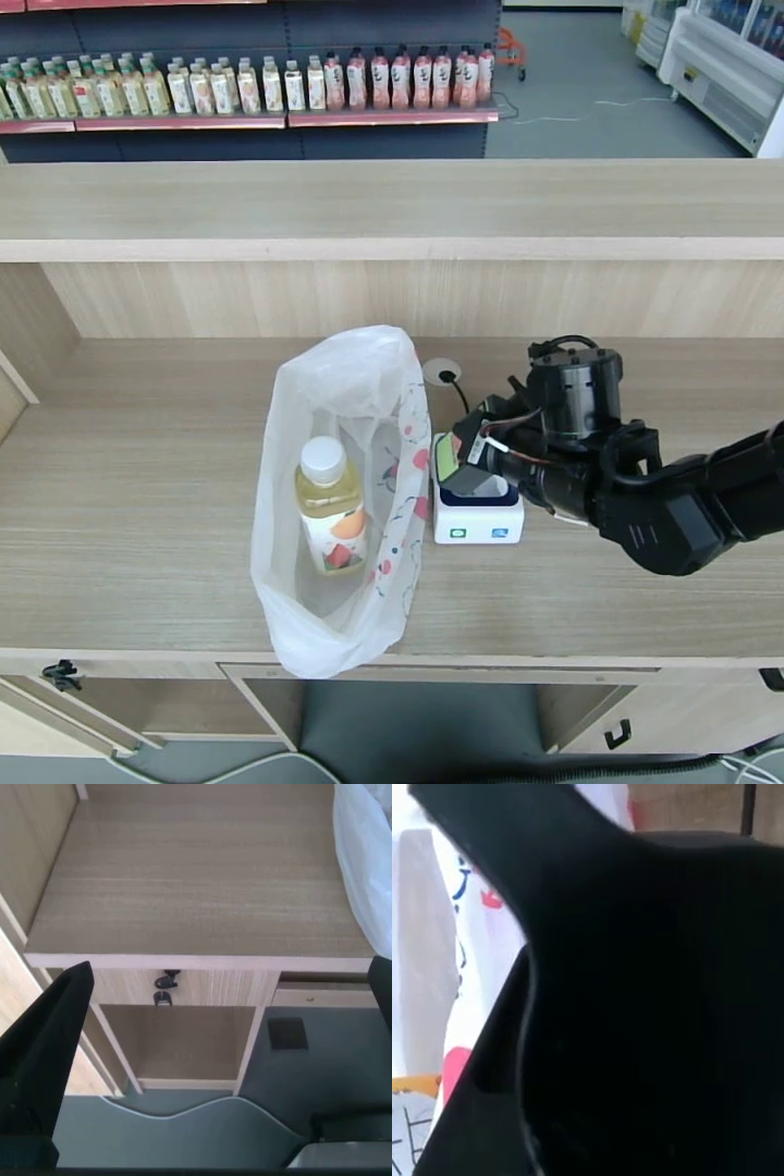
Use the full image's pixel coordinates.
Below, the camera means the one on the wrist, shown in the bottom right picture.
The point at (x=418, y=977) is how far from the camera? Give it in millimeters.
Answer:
254 mm
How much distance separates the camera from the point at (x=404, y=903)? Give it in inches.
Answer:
10.1 in
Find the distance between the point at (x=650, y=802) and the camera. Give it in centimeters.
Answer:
21.1 cm
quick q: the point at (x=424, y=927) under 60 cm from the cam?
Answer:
Yes
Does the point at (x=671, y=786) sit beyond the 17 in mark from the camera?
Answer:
No
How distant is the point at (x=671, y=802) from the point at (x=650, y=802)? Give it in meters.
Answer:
0.011 m
